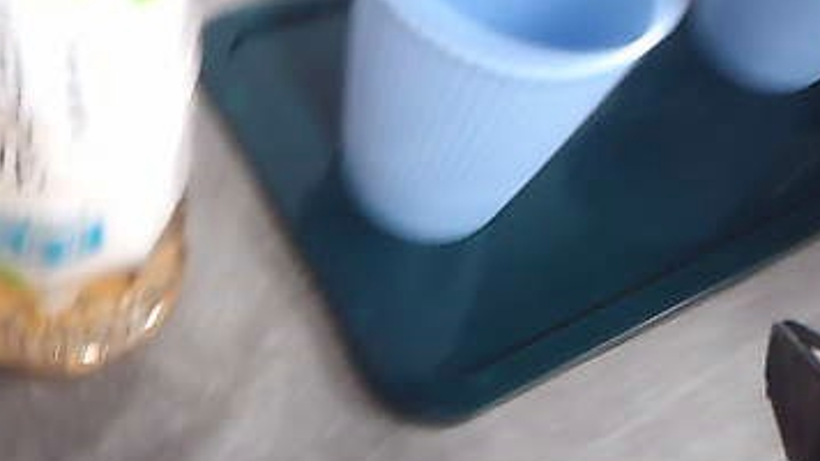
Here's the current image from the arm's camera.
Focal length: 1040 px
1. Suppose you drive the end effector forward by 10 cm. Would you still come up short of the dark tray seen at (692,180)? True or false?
true
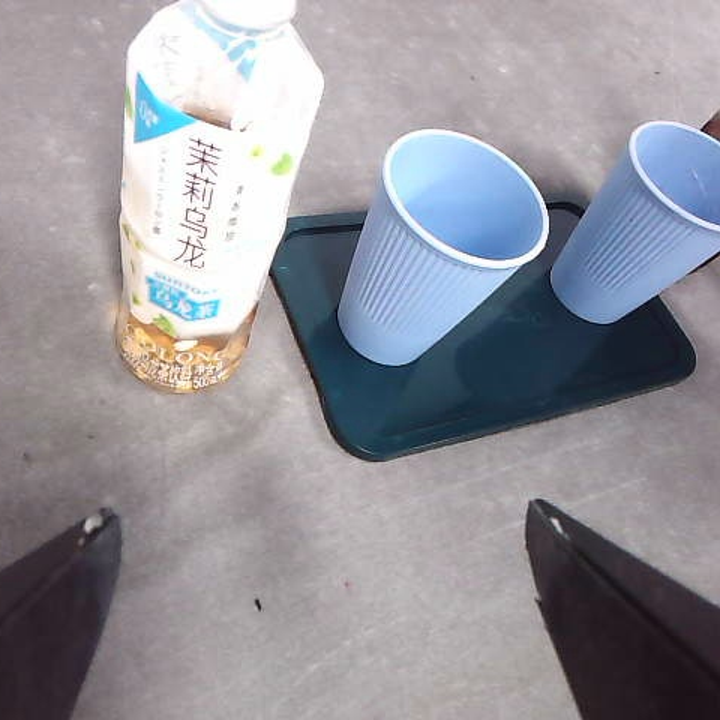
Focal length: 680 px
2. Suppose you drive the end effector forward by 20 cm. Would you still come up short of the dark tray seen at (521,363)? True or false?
true
